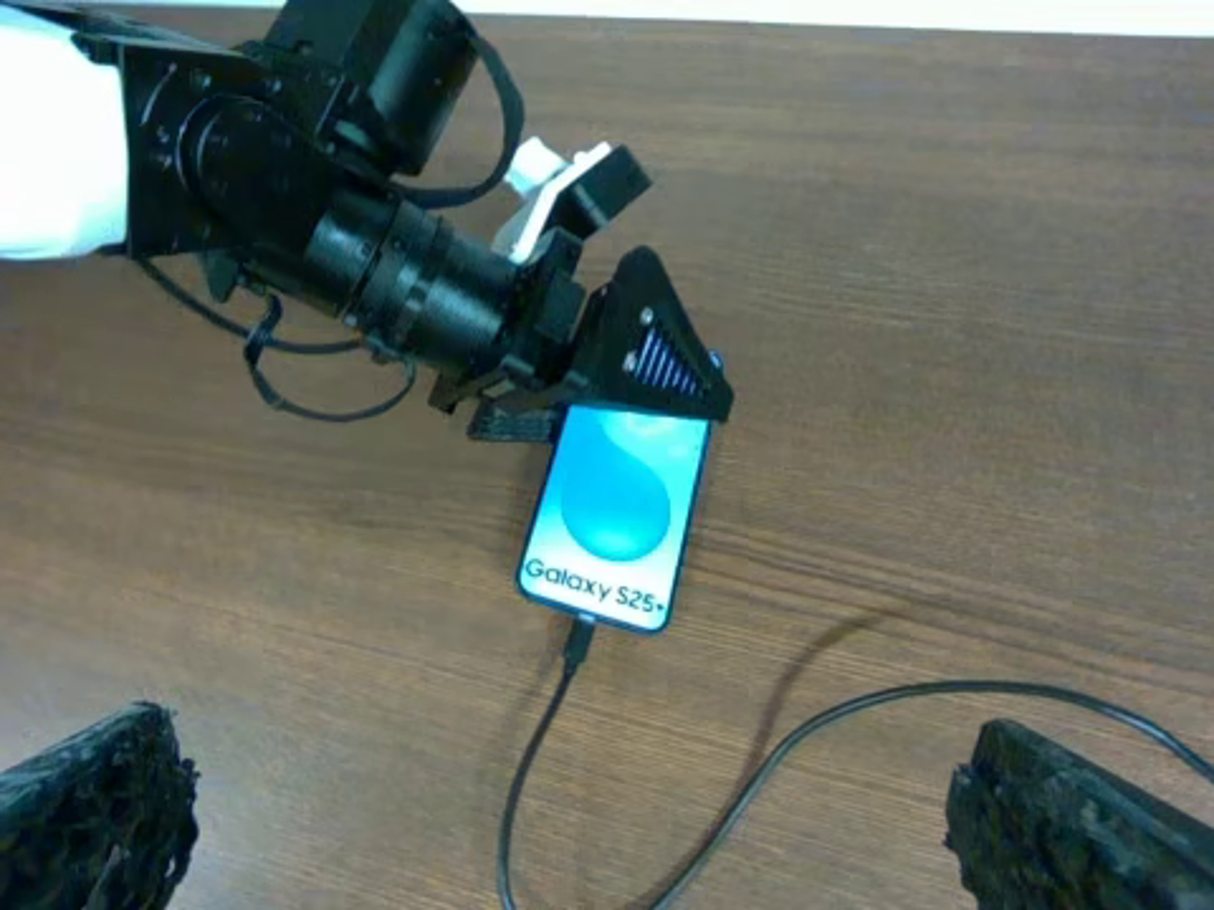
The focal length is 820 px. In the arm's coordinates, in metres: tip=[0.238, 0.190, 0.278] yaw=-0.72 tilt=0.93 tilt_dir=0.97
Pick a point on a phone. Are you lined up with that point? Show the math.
Phone: at (600, 564)
Spot straight below the gripper: (692, 854)
Gap right in the picture ≈ -0.037 m
Gap up in the picture ≈ 0.127 m
Picture right, in the arm's axes = (cos(yaw), sin(yaw)) = (cos(-0.72), sin(-0.72)) = (0.752, -0.659)
Picture up, in the arm's axes = (-sin(yaw), cos(yaw)) = (0.659, 0.752)
Move = gap right · picture right + gap up · picture up = -0.037 · (0.752, -0.659) + 0.127 · (0.659, 0.752) = (0.056, 0.120) m
Goal = tip + move = (0.238, 0.190) + (0.056, 0.120) = (0.294, 0.310) m
Length of the move = √(0.056² + 0.120²) = 0.132 m
Lined up (within 0.02 m)? 0.132 ≥ 0.02, so no
